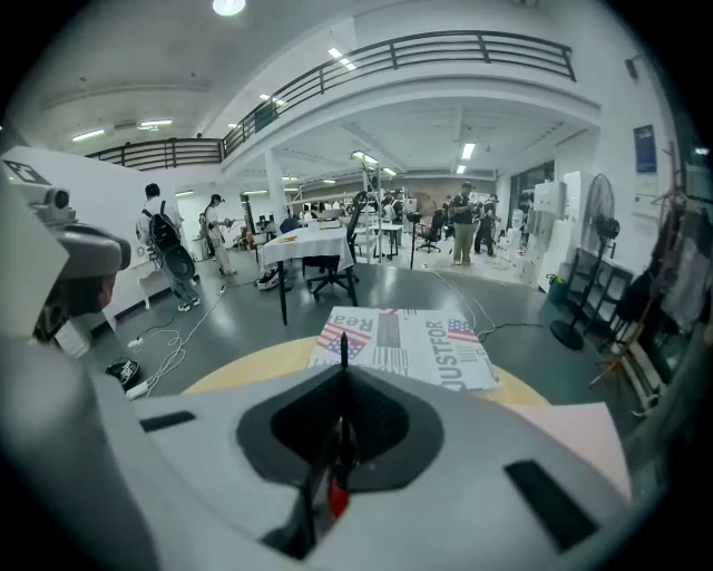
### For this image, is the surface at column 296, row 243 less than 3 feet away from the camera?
no

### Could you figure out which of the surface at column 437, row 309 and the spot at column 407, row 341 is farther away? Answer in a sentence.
Looking at the surface at column 437, row 309 and the spot at column 407, row 341, the one further back is the surface at column 437, row 309.

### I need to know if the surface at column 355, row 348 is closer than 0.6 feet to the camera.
no

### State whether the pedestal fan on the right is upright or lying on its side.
upright

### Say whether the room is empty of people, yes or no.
no

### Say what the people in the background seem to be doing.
standing and walking around a workspace

